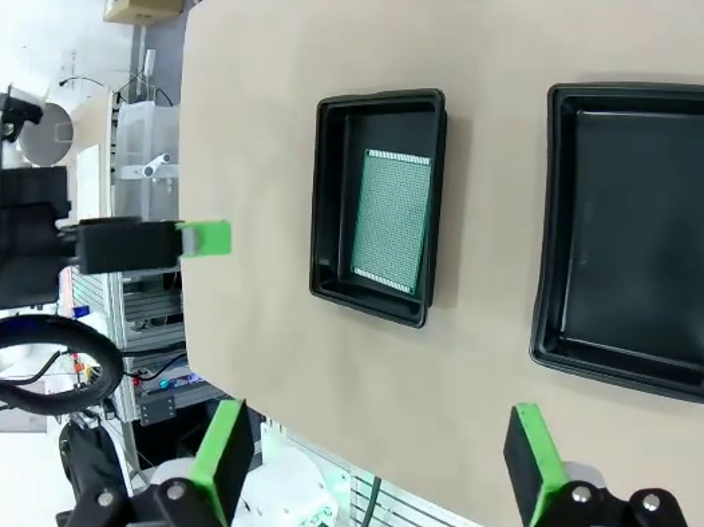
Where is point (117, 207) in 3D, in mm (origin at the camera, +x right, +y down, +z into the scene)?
(-925, -224, 1724)

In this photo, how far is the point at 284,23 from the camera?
0.507 m

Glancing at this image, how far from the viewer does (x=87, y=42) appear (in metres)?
2.670

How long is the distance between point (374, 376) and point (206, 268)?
332 millimetres

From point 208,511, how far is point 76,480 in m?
1.893

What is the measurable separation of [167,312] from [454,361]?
200.1 cm

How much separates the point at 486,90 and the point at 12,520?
3.360 metres

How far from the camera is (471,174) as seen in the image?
1.200ft

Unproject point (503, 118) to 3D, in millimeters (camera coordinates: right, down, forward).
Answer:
(115, -111, 341)

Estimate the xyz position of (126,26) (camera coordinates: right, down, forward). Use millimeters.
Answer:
(-1613, -1696, 2856)

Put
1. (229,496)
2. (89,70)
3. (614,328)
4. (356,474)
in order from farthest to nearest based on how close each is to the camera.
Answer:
(89,70)
(356,474)
(614,328)
(229,496)

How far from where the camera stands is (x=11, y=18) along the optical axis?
2245 millimetres

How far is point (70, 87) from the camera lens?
264.3cm

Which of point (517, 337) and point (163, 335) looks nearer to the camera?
point (517, 337)

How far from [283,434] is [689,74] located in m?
0.794

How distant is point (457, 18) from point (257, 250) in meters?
0.355

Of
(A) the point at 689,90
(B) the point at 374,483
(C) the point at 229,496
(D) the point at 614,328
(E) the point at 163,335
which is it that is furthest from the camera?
(E) the point at 163,335

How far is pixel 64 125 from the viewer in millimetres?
1611

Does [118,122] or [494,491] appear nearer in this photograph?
[494,491]

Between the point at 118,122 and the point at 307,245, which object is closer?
the point at 307,245

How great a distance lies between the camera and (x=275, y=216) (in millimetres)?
549

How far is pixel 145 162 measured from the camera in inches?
64.95

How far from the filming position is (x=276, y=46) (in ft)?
1.709
